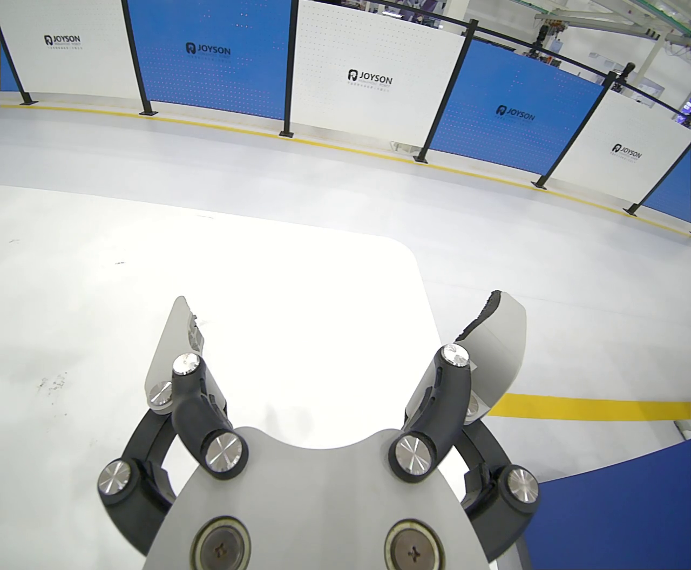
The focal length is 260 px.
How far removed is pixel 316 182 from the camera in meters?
1.906

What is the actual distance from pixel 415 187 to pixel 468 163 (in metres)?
0.952

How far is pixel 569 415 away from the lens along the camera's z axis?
1077mm

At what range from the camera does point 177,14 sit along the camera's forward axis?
1.882 m

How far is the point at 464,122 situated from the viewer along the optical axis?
2.300m

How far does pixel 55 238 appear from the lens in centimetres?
36.5

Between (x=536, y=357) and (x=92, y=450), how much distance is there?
5.354ft

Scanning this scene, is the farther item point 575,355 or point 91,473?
point 575,355

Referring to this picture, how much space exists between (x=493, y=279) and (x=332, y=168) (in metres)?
1.461

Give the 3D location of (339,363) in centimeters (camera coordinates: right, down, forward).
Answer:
(1.2, 9.4, 29.2)

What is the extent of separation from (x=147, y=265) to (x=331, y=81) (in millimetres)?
2490

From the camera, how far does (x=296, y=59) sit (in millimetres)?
2058

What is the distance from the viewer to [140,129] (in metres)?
2.076

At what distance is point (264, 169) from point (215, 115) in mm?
1052

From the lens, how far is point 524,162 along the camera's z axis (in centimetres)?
251.0

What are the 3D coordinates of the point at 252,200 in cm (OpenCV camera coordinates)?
(-46.7, -49.6, 161.6)

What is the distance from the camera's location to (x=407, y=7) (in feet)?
5.935

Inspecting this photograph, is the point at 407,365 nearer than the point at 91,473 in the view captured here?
No

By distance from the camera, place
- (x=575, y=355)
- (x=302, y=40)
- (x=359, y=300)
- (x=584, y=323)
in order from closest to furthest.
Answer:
(x=359, y=300)
(x=575, y=355)
(x=584, y=323)
(x=302, y=40)

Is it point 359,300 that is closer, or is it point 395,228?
point 359,300

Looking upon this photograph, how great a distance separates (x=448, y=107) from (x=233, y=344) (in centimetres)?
281.7

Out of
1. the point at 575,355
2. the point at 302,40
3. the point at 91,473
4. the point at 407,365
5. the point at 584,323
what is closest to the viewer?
the point at 91,473

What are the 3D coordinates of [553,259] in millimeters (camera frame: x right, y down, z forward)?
(1662, -158, 1779)
